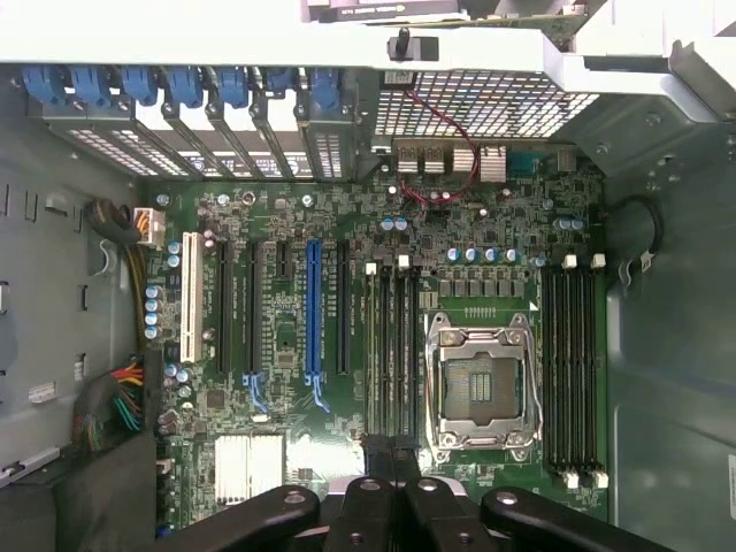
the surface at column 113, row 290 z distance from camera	28.3 cm
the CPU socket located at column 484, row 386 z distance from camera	31.3 cm
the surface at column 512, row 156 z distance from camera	30.9 cm
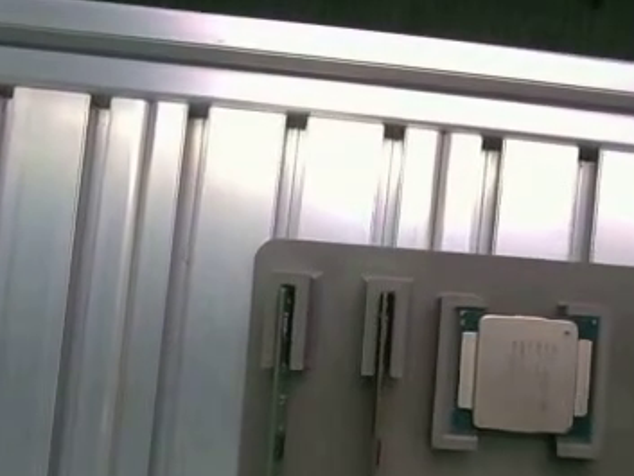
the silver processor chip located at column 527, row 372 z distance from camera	25.5 cm
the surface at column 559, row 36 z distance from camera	116.8 cm
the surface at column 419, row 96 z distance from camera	29.4 cm
